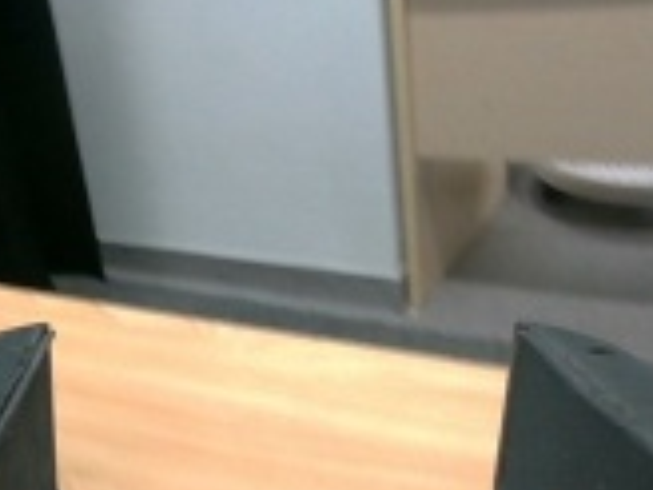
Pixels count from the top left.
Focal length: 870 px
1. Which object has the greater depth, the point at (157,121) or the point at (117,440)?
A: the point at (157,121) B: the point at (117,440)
A: the point at (157,121)
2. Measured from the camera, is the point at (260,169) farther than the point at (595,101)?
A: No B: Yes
B: Yes
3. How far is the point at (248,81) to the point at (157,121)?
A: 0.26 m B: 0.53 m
A: 0.26 m
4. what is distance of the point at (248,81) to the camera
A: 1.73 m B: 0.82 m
A: 1.73 m
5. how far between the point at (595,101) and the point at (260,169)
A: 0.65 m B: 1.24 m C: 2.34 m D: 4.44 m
A: 0.65 m
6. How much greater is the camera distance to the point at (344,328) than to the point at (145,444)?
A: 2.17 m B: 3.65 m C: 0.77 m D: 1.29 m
D: 1.29 m
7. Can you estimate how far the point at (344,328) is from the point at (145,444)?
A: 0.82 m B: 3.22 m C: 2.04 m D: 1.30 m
D: 1.30 m
